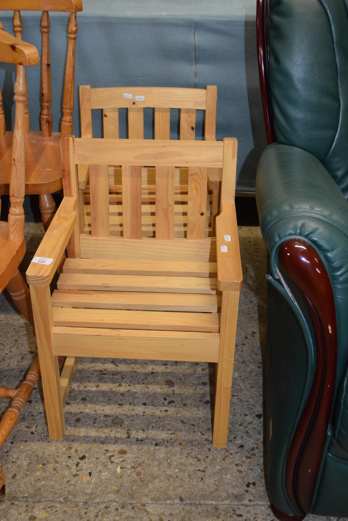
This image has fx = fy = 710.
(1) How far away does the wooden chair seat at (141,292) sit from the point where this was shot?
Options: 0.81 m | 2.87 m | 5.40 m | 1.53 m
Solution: 1.53 m
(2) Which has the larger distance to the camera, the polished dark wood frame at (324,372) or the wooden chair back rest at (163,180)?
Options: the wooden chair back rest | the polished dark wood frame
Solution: the wooden chair back rest
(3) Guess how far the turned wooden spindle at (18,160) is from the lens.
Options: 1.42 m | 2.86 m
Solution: 1.42 m
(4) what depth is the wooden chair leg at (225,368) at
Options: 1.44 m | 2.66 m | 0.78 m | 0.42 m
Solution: 1.44 m
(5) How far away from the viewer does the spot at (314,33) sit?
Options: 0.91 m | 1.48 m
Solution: 1.48 m
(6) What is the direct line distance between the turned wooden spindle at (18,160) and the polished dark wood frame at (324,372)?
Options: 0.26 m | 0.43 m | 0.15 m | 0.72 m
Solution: 0.72 m
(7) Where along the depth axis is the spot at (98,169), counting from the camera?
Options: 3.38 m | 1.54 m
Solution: 1.54 m
